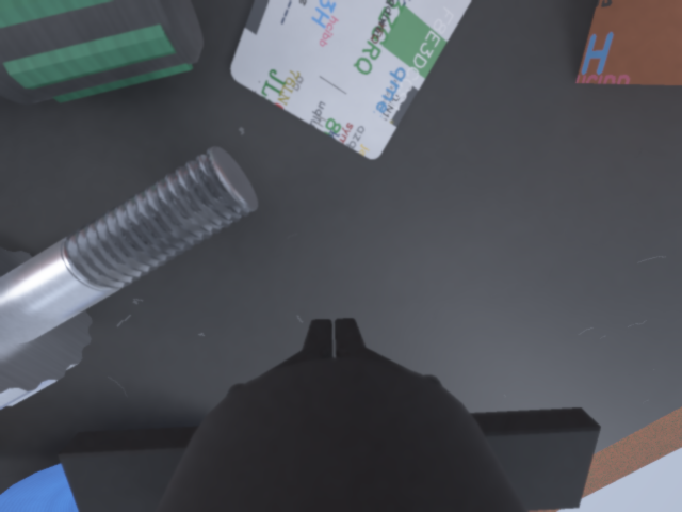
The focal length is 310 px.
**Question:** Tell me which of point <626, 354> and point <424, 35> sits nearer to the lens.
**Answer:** point <424, 35>

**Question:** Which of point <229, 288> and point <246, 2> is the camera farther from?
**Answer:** point <229, 288>

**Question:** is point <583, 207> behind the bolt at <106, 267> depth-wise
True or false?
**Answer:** true

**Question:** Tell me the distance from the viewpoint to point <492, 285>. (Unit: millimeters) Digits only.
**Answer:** 153

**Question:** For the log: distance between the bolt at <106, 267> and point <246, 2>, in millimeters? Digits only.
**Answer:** 81

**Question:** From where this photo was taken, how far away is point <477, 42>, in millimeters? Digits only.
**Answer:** 99

